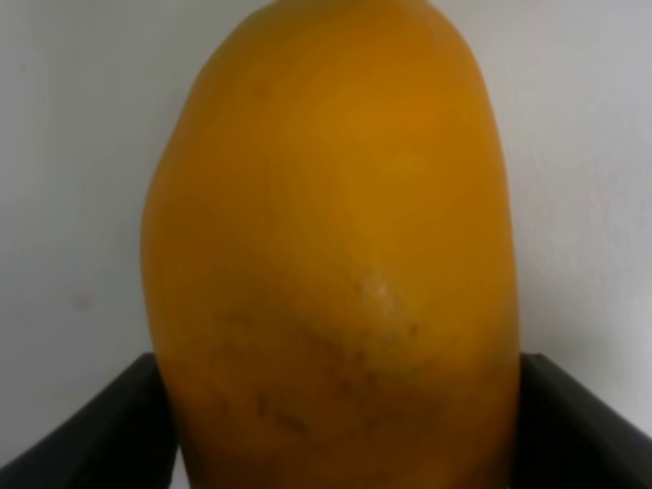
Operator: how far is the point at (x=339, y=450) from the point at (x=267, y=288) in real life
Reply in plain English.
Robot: Looks like 2.5 cm.
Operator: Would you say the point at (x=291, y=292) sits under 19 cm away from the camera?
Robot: yes
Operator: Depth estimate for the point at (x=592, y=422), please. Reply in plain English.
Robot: I'd estimate 9.2 cm.
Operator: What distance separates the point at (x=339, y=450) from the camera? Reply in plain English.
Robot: Roughly 8.5 cm.
